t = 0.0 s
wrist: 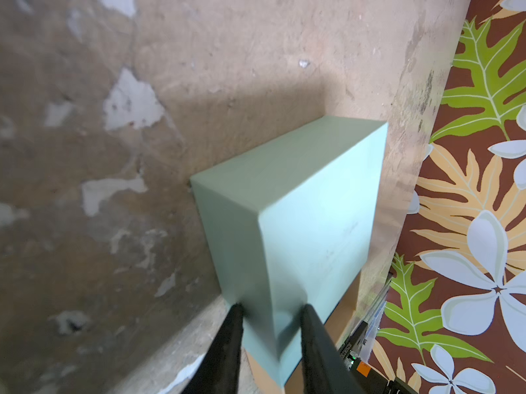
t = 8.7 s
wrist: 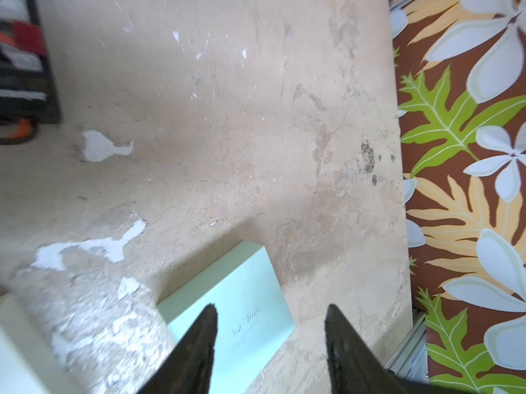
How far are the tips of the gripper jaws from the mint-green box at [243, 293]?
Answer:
About 3.9 inches from the mint-green box at [243, 293].
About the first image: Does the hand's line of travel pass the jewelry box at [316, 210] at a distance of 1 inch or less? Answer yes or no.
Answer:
No.
